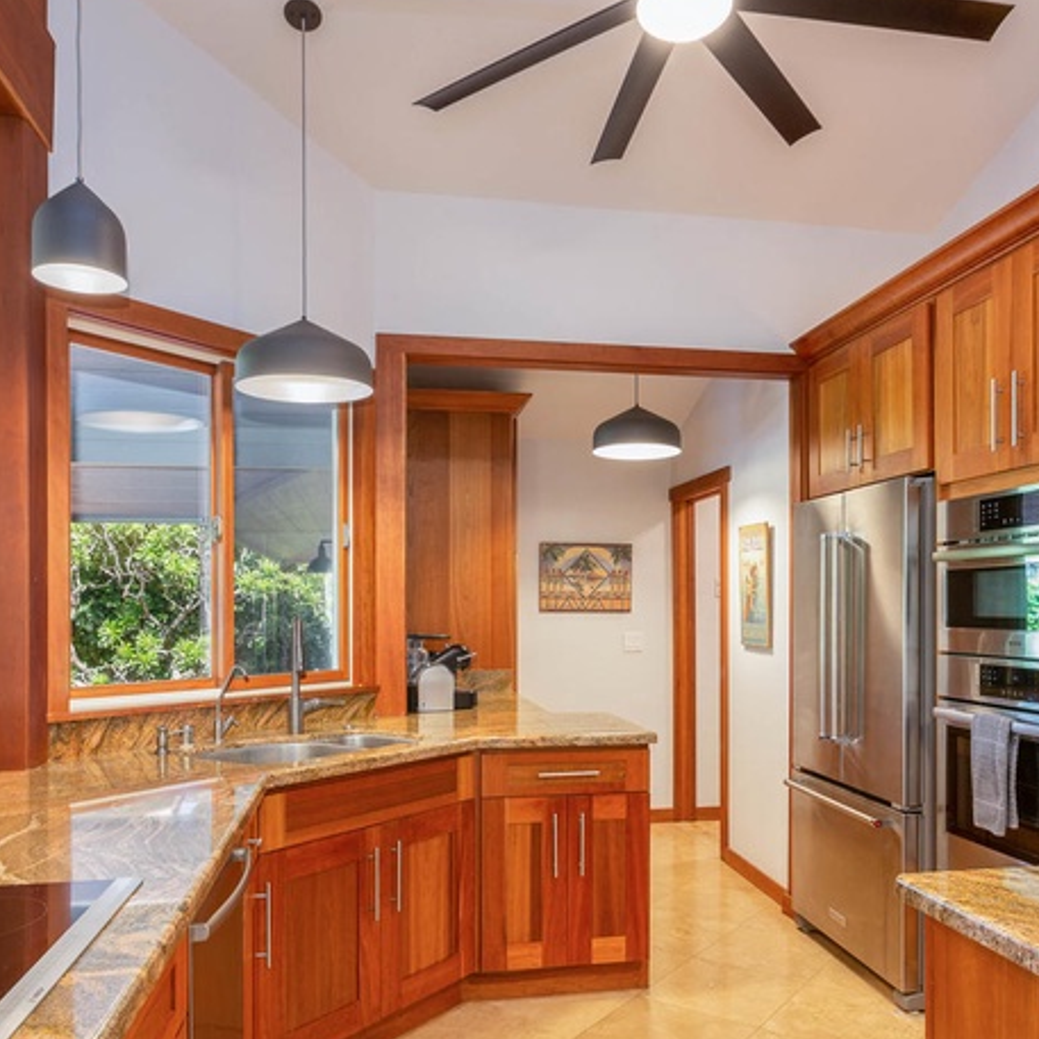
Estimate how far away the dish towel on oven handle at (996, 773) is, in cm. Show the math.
Edge pixels: (991, 711), (995, 836)
Real size: about 35.5 cm
Size in pixels = sqrt((995 - 991)^2 + (836 - 711)^2) = 125 px
Focal length: about 900 px
Depth = focal length * real size / size in pixels = 900 * 35.5 / 125 = 255.6 cm
